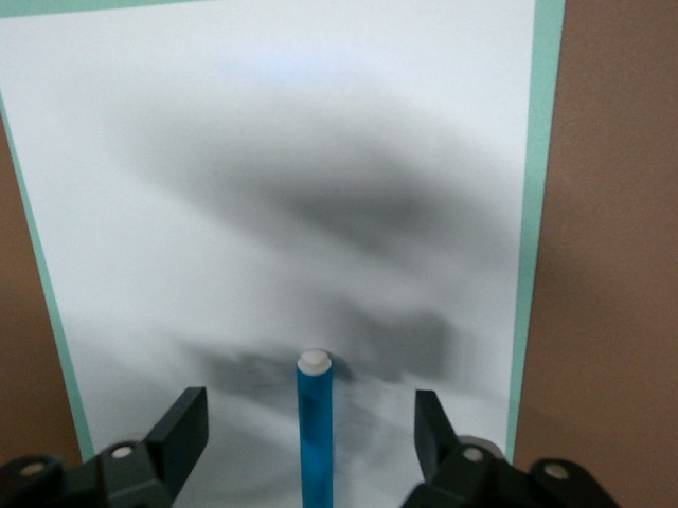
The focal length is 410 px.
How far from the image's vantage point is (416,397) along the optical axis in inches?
5.65

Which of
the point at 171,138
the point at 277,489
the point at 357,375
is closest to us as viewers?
the point at 171,138

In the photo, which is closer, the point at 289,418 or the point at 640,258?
the point at 640,258

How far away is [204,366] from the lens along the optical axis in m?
0.195

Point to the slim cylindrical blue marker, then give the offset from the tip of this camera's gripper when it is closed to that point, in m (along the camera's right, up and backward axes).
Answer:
(314,423), offset (-0.002, -0.016, -0.020)

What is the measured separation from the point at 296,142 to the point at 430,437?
0.118 metres

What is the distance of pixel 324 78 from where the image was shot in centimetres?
15.8

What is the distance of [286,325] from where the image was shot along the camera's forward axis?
186 millimetres

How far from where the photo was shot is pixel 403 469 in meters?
0.203

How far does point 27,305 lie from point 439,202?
0.198 metres

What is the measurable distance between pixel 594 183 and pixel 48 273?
24.2 cm

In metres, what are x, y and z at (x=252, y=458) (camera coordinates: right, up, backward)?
(-0.045, -0.103, -0.208)

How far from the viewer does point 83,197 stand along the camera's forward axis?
0.177 m

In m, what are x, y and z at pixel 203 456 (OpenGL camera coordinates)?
(-0.071, -0.103, -0.209)

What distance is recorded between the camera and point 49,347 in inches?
7.88

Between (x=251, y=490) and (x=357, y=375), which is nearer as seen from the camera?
(x=357, y=375)

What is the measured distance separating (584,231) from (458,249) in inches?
2.04

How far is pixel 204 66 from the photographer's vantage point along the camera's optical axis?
0.523ft
